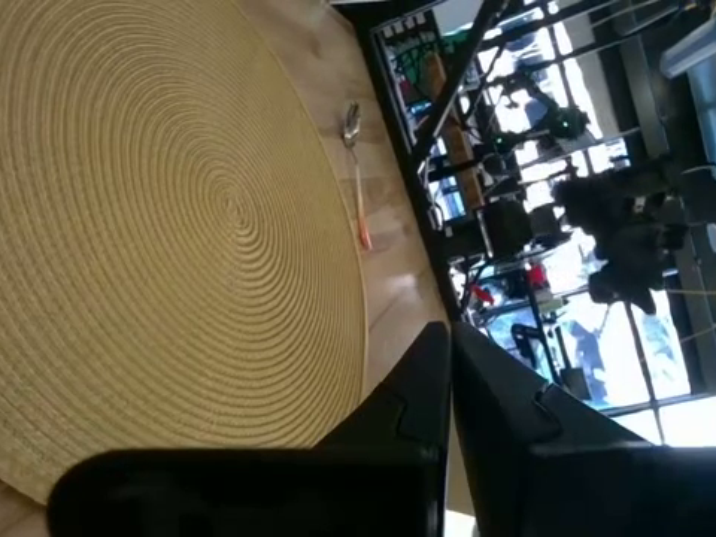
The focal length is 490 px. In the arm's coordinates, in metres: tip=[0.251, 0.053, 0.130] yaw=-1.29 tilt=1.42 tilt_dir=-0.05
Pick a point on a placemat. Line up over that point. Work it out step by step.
Placemat: at (134, 224)
Spot straight below the gripper: (16, 471)
Error right in the image ~ -0.015 m (measured parallel to the ground, though from here the point appears right of the landing spot)
Error up in the image ~ 0.110 m
Image right, in the arm's axes = (cos(yaw), sin(yaw)) = (cos(-1.29), sin(-1.29)) = (0.277, -0.961)
Image up, in the arm's axes = (-sin(yaw), cos(yaw)) = (0.961, 0.277)
Move = error right * image right + error up * image up = -0.015 * (0.277, -0.961) + 0.110 * (0.961, 0.277) = (0.102, 0.045) m
New position = tip + move = (0.251, 0.053) + (0.102, 0.045) = (0.353, 0.098) m
Distance to move = sqrt(0.102**2 + 0.045**2) = 0.111 m
Lined up before the move (within 0.02 m)? 0.111 >= 0.02, so no
